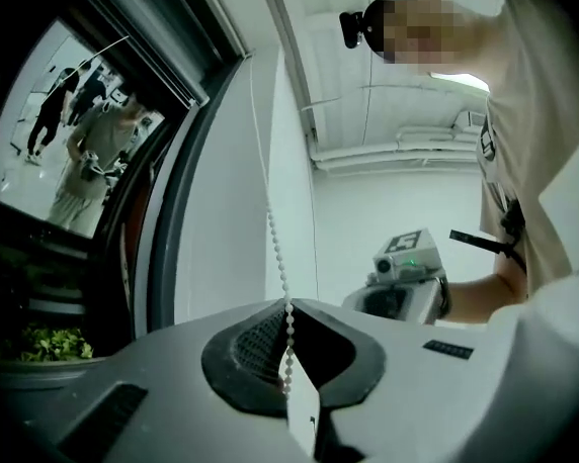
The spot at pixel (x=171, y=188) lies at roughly 33 cm from the camera.
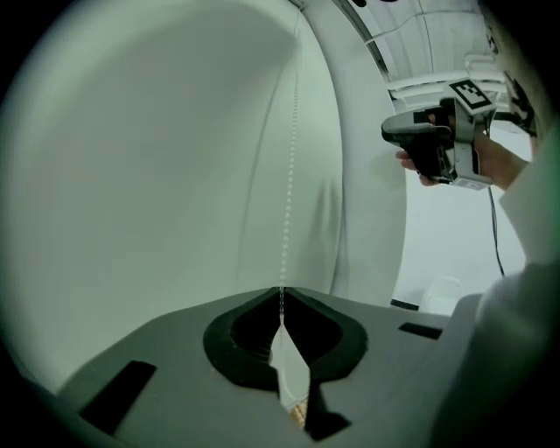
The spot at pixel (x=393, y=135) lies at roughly 15 cm from the camera.
